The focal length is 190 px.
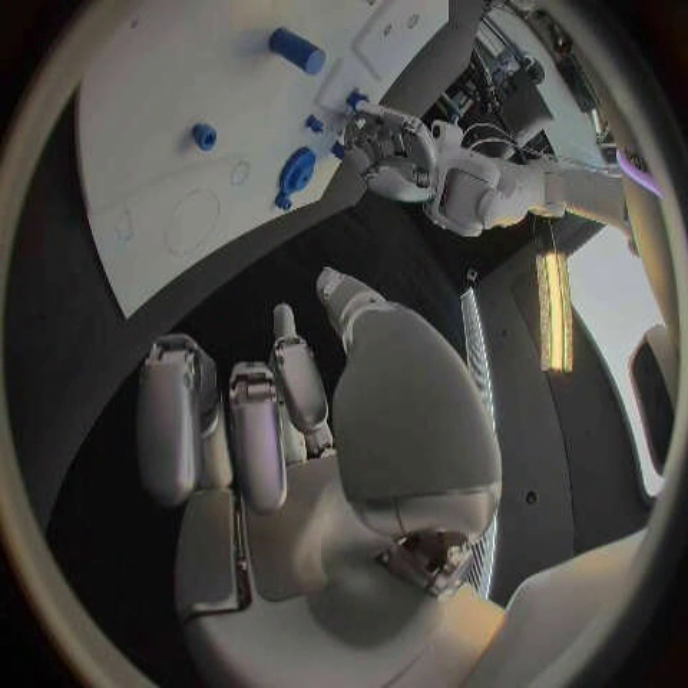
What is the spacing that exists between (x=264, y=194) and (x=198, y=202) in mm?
104

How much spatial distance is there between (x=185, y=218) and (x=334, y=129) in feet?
0.75

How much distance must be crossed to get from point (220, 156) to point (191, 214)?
0.169ft

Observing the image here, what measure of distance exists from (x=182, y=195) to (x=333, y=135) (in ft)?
0.75

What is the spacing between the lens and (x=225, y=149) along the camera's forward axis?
0.12 m

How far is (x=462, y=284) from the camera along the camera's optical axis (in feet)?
7.96

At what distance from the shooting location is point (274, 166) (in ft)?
0.63

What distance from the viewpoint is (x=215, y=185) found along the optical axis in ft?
0.46

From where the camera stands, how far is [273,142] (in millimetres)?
158

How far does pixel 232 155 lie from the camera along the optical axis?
13.0 cm

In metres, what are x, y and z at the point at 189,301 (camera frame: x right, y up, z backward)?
(-0.222, 0.050, -0.236)

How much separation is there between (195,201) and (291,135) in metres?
0.12

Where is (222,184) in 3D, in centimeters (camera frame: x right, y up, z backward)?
(-11.5, 12.7, -14.6)

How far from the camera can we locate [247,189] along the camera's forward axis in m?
0.18

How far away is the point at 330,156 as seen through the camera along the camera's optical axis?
0.911 feet

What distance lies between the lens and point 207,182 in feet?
0.42

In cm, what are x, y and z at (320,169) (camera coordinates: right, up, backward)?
(-3.2, 24.7, -28.9)
